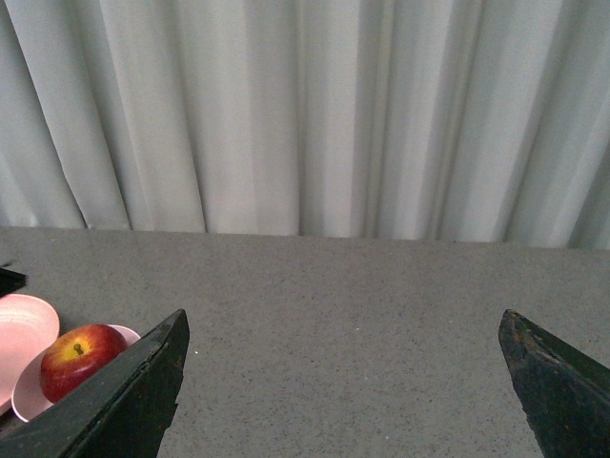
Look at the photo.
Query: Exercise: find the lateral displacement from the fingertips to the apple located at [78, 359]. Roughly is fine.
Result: Left by 219 mm
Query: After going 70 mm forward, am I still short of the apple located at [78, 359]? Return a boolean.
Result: True
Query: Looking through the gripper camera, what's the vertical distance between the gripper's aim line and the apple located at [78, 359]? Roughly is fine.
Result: Down by 206 mm
